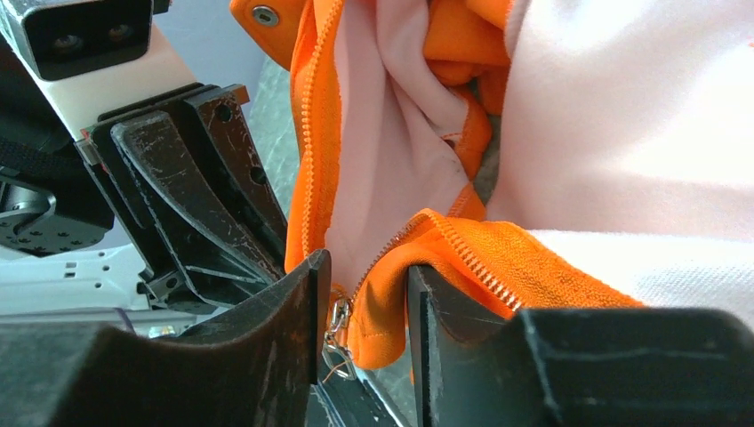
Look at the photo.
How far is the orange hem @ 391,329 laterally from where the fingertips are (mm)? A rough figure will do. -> 9 right
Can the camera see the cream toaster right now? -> No
